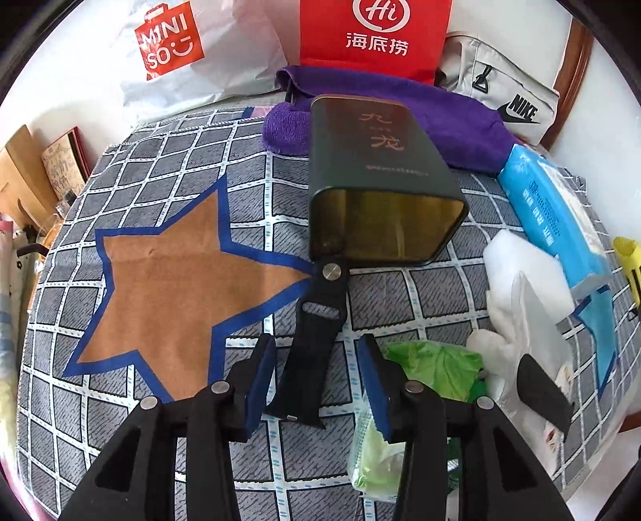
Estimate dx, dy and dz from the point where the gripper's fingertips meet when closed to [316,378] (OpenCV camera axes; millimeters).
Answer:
(0, 13, -18)

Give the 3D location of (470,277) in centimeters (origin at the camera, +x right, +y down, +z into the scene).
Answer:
(10.7, -0.1, 14.8)

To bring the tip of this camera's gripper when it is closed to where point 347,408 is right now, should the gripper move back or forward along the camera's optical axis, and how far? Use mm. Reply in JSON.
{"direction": "back", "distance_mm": 22}

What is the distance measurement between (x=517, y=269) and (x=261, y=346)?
0.152 metres

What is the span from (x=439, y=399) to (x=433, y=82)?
1.516 ft

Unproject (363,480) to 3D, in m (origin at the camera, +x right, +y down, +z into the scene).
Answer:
(0.020, 0.087, 0.079)

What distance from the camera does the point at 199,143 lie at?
210mm

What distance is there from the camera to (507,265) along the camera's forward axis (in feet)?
0.400

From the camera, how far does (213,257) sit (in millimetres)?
145

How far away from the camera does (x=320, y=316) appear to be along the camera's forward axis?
12.7cm

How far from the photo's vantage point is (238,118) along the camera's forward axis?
23.6 centimetres

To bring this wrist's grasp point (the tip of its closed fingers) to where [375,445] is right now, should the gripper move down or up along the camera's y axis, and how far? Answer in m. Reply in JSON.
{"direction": "down", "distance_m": 0.035}

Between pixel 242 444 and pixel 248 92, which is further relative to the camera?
pixel 248 92

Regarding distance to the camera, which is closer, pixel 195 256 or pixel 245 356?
pixel 245 356

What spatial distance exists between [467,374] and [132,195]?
285mm

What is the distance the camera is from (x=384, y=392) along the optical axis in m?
0.076

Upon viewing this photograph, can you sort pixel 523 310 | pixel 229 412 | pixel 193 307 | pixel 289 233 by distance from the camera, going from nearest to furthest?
pixel 229 412, pixel 523 310, pixel 193 307, pixel 289 233

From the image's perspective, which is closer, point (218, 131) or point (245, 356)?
point (245, 356)

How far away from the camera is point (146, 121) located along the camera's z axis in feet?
0.806

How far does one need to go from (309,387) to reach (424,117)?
349 mm

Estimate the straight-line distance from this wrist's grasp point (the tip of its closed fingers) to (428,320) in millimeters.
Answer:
67

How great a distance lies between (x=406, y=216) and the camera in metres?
0.111

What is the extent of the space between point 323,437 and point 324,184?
0.116m

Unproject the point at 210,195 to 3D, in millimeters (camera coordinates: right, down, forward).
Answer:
(-82, -65, 171)

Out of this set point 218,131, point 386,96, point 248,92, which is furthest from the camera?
point 386,96

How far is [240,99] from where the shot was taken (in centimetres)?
26.5

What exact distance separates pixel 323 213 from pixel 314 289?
43mm
